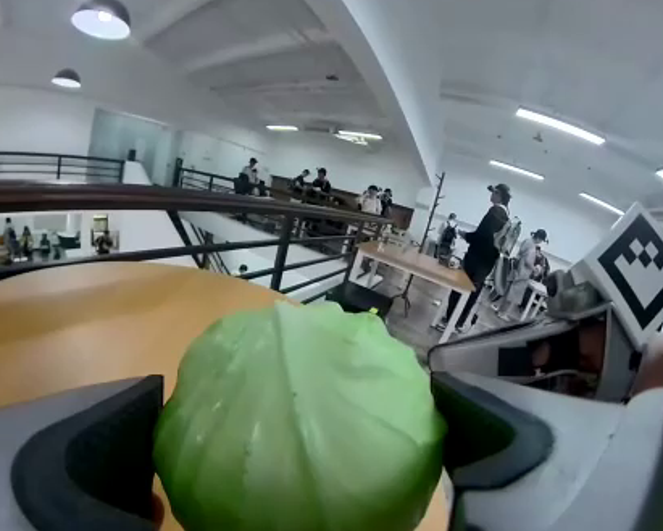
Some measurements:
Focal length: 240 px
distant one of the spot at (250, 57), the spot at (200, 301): The spot at (250, 57)
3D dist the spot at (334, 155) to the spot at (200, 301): 23 feet
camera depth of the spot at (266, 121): 22 feet
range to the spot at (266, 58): 13 feet
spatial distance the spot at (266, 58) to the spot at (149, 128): 12 feet
